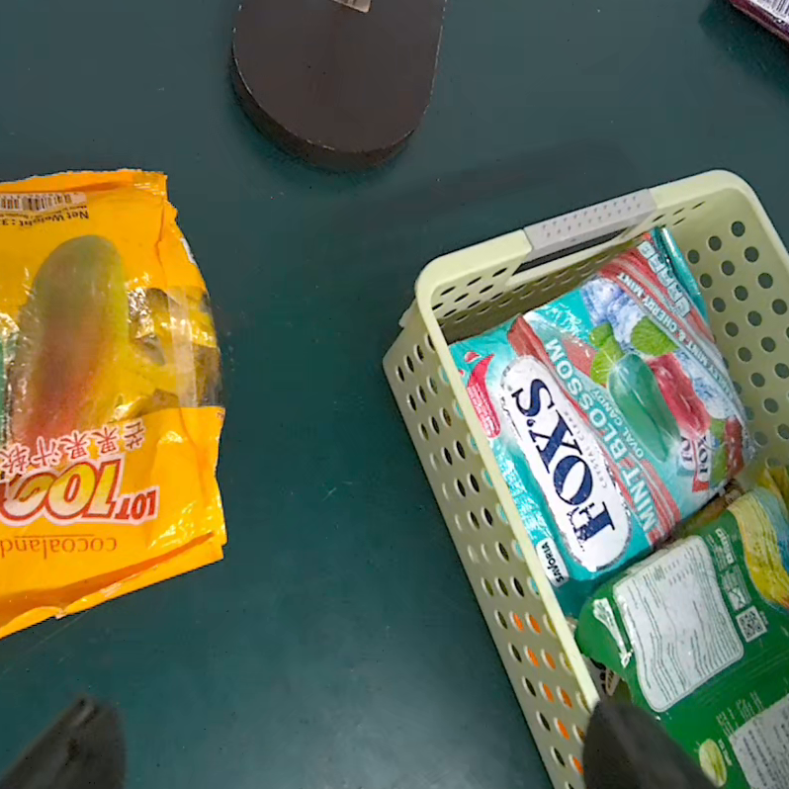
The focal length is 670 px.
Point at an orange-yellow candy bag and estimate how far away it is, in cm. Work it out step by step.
Location: (20, 405)
Edges: (11, 183), (23, 626)
Apparent size = sqrt((23 - 11)**2 + (626 - 183)**2) = 443 px
Real size ~ 16.2 cm
Distance = focal length * real size / apparent size = 670 * 16.2 / 443 = 24.5 cm
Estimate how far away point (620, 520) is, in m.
0.306
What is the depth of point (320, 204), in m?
0.370
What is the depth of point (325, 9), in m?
0.388
